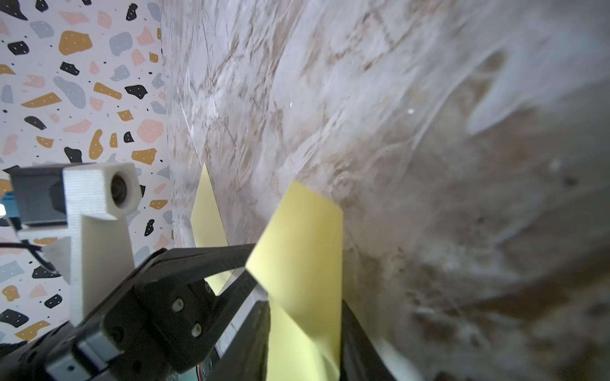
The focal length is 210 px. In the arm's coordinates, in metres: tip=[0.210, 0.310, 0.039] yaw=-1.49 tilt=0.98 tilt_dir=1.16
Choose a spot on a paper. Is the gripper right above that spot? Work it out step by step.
Paper: pixel (206, 223)
Where the gripper would land: (342, 292)
Gap right in the image ≈ -0.244 m
Gap up in the image ≈ -0.006 m (measured in the arm's xy plane; from this camera angle, the point appears above the landing spot)
Image right, in the arm's axes = (cos(yaw), sin(yaw)) = (cos(-1.49), sin(-1.49)) = (0.081, -0.997)
Image up, in the arm's axes = (-sin(yaw), cos(yaw)) = (0.997, 0.081)
Move = gap right × image right + gap up × image up = -0.244 × (0.081, -0.997) + (-0.006) × (0.997, 0.081) = (-0.026, 0.243) m
Target = tip + move = (0.210, 0.310) + (-0.026, 0.243) = (0.184, 0.553) m
Distance to move = √((-0.026)² + 0.243²) = 0.244 m
Lined up (within 0.02 m)? 0.244 ≥ 0.02, so no
